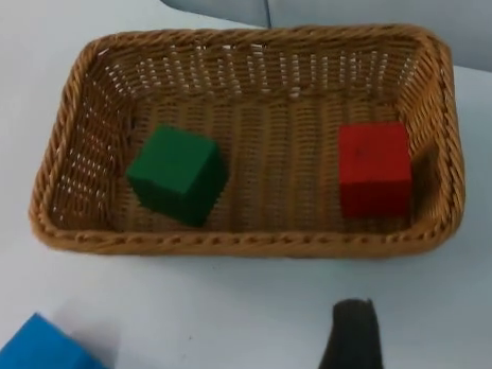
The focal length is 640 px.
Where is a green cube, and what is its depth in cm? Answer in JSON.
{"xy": [177, 176], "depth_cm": 45.2}
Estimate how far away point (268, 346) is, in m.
0.447
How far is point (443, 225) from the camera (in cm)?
41.4
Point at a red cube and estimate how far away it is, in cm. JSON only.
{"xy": [375, 171], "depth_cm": 44.0}
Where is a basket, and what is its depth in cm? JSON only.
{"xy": [274, 91], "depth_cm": 54.3}
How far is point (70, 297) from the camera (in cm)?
47.7
